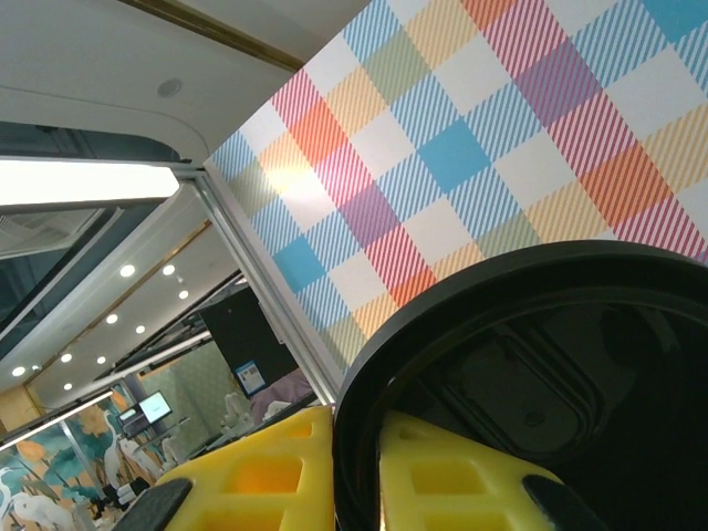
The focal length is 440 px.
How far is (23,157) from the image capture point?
0.55 m

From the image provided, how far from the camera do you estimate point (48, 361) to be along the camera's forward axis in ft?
14.25

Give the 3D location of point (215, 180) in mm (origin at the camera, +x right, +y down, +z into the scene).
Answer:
(-263, -170, 854)

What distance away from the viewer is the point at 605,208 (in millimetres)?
618

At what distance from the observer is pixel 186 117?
7.869ft

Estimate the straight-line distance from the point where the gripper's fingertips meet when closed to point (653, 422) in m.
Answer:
0.07

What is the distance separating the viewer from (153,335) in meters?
4.10

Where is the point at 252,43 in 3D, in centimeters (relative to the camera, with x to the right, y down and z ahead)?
(-47.1, -109.4, 211.4)

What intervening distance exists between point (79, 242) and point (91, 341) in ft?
4.47

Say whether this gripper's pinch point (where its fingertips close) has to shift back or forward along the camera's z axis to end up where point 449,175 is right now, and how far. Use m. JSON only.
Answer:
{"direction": "forward", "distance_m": 0.593}

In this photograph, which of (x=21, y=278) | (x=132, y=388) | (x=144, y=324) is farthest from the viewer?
(x=144, y=324)

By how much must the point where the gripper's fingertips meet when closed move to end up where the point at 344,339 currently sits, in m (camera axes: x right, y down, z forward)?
(-0.010, 0.100, 0.725)

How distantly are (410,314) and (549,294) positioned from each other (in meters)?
0.02

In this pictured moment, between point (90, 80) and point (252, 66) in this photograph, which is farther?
point (252, 66)

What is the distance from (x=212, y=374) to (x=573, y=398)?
354.7 cm

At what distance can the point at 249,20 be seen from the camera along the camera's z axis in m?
1.94

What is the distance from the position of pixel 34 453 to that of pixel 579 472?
3903mm

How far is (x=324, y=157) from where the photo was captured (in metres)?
0.76

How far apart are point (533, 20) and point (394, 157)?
0.27 m

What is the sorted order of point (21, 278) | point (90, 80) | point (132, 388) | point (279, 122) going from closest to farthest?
1. point (279, 122)
2. point (90, 80)
3. point (132, 388)
4. point (21, 278)

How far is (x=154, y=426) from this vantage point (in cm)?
315.0

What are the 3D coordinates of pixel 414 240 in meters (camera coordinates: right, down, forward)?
(0.109, -0.044, 0.728)

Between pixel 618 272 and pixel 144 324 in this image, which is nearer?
pixel 618 272

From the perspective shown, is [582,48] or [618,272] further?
[582,48]

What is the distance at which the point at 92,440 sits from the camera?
123.28 inches

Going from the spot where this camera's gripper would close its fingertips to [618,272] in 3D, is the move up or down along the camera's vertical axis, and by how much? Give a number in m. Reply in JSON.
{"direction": "up", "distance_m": 0.034}

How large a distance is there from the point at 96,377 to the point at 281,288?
4204 mm
